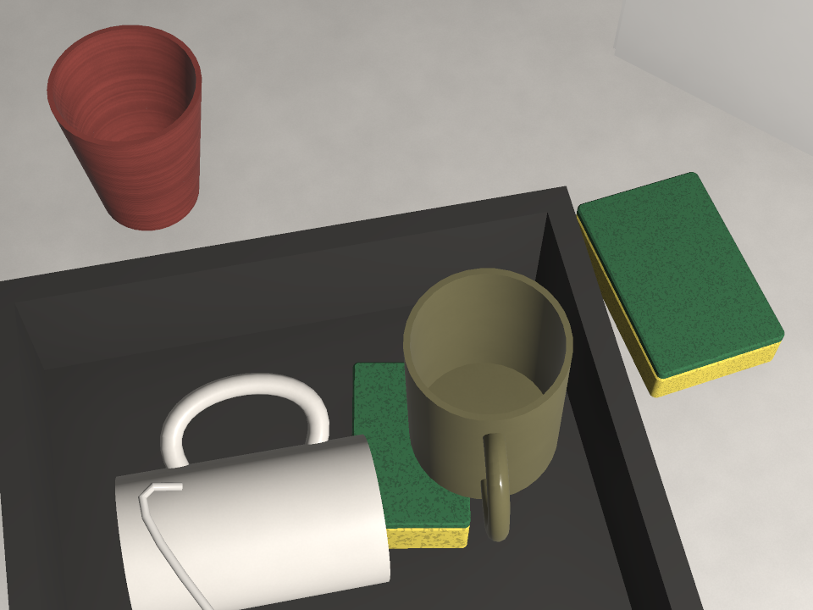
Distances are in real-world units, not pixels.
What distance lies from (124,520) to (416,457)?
0.157m

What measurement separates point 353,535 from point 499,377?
13.7cm

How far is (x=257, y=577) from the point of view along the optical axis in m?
0.623

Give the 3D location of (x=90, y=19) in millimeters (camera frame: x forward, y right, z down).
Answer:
(897, -198, -179)

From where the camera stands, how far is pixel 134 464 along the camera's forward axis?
74.3 cm

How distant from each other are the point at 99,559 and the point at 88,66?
263mm

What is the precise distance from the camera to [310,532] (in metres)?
0.622

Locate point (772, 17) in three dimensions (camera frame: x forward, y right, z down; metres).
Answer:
(0.787, 0.201, -0.158)

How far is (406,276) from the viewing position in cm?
76.5

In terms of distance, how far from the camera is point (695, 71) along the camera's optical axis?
85.6cm

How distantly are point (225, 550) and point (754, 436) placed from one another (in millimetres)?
301

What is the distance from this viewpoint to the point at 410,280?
2.525 ft

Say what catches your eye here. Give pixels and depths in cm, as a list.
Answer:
- mug [255, 512]: 62.1 cm
- sponge [677, 285]: 77.1 cm

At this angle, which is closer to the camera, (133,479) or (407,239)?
(133,479)

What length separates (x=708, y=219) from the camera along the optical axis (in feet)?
2.600

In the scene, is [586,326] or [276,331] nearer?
[586,326]

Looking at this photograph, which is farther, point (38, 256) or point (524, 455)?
point (38, 256)

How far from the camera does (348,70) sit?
0.879 meters
